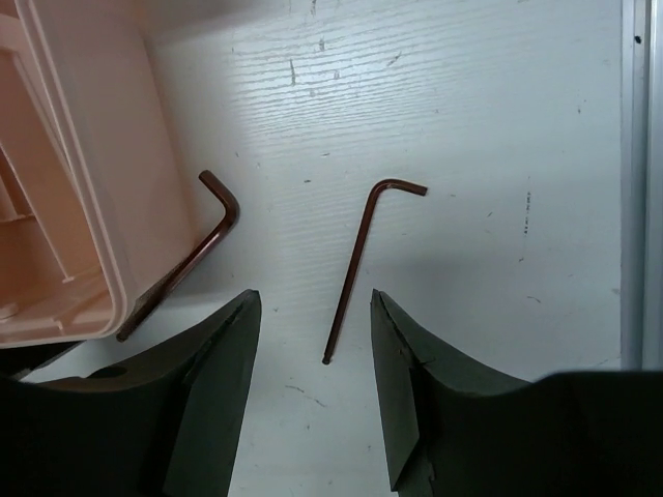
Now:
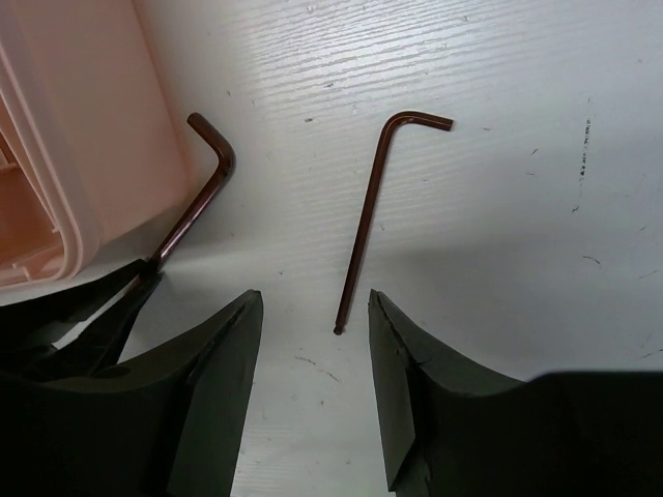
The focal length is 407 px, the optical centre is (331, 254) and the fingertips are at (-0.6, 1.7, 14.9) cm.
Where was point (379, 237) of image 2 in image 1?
[364, 279]
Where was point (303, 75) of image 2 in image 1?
[303, 144]
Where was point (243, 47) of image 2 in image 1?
[253, 118]
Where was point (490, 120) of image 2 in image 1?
[456, 189]
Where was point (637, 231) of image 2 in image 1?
[567, 277]
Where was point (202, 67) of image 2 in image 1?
[214, 133]
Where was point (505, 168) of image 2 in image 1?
[467, 226]
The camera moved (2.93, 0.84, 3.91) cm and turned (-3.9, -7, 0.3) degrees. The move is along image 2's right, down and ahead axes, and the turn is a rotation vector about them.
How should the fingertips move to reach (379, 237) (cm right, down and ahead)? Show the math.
Same point in image 1: (364, 279)
Lens distortion: small
Corrected for the turn = (364, 279) rotated by (3.9, 7, -0.3) degrees = (415, 251)
Parallax in x = 415 - 379 = 36 px
Pixels from centre = 415 - 331 = 84 px
Depth = (focal length · move right - pixels from centre · move ahead) / parallax = (407 · 2.93 - 84 · 3.91) / 36 = (1192.51 - 328.44) / 36 = 864.07 / 36 = 24.0 cm
Right of the camera = (x - centre x) · depth / focal length = (379 - 331) · 24.0 / 407 = 2.8 cm
Down from the camera = (y - centre y) · depth / focal length = (237 - 254) · 24.0 / 407 = -1.0 cm
Offset = (right, down, depth) - fingertips = (2.8, -1.0, 24.0) - (-0.6, 1.7, 14.9) = (3.4, -2.7, 9.1) cm
Between the fingers? no
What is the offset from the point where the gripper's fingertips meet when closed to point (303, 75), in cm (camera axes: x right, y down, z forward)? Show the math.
Same point in image 1: (303, 144)
Lens distortion: small
Corrected for the turn = (303, 144) rotated by (3.9, 7, -0.3) degrees = (352, 114)
Parallax in x = 352 - 303 = 49 px
Pixels from centre = 352 - 331 = 21 px
Depth = (focal length · move right - pixels from centre · move ahead) / parallax = (407 · 2.93 - 21 · 3.91) / 49 = (1192.51 - 82.11) / 49 = 1110.4 / 49 = 22.7 cm
Right of the camera = (x - centre x) · depth / focal length = (303 - 331) · 22.7 / 407 = -1.6 cm
Down from the camera = (y - centre y) · depth / focal length = (75 - 254) · 22.7 / 407 = -10.0 cm
Offset = (right, down, depth) - fingertips = (-1.6, -10.0, 22.7) - (-0.6, 1.7, 14.9) = (-1.0, -11.7, 7.8) cm
Between the fingers? no
